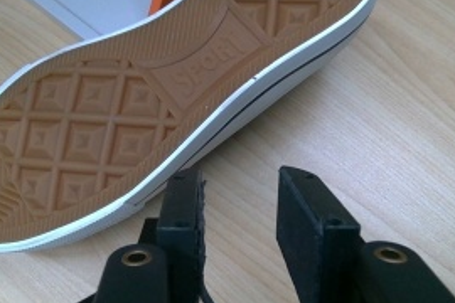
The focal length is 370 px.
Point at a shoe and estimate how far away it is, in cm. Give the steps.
Pixel: (110, 115)
Endpoints: (131, 28), (198, 158)
Size in pixels = √((198 − 131)² + (158 − 28)²) = 146 px
Actual size ≈ 7.4 cm
Distance = focal length × actual size / size in pixels = 370 × 7.4 / 146 = 18.8 cm
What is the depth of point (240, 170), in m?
0.225
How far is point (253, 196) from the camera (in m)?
0.220
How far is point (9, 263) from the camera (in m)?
0.213
